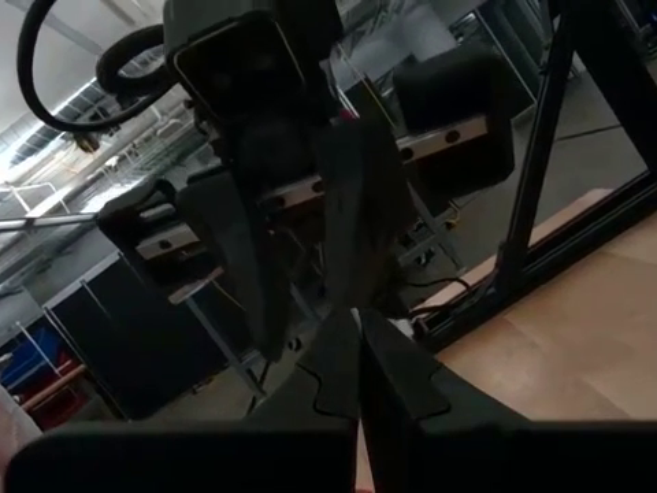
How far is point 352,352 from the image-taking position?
79 mm

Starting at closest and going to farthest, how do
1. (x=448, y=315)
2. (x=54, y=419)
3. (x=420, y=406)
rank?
(x=420, y=406) < (x=448, y=315) < (x=54, y=419)

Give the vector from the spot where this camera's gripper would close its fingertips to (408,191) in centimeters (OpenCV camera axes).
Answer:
(2.5, -4.3, 7.7)

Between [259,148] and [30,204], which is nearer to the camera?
[259,148]

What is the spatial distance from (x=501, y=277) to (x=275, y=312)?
0.414 meters

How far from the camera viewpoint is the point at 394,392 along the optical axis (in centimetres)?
7.0

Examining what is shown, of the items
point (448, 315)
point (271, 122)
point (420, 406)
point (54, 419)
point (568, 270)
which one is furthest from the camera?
point (54, 419)

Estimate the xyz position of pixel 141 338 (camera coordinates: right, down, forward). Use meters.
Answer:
(-1.983, 0.980, 4.639)

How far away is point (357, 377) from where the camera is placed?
0.233 ft

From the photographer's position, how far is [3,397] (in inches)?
45.73

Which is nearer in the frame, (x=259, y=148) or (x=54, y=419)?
(x=259, y=148)

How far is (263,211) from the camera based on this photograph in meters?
0.203

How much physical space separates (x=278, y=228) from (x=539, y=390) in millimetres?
265

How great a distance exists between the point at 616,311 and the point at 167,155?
495.9cm

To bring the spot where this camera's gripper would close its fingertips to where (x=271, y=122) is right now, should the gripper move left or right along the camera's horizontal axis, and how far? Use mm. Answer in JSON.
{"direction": "left", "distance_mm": 33}

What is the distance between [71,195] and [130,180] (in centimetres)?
61.9

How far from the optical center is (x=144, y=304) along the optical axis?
4.649 metres

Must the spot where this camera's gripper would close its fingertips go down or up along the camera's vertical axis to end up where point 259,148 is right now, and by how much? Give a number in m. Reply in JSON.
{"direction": "up", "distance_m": 0.063}

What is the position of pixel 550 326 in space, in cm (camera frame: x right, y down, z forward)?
(21.1, 7.6, 42.1)

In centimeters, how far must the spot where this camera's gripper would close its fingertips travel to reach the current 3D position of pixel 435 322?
46.7

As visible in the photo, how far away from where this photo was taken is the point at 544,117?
48.3 cm

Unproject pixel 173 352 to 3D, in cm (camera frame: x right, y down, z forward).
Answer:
(-163.8, 111.8, 461.7)

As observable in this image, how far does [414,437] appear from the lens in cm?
6.2

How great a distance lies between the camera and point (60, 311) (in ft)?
15.523

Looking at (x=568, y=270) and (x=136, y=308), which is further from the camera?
(x=136, y=308)

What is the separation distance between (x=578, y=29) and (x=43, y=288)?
574.5 centimetres

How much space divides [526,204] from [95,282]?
503.9 cm
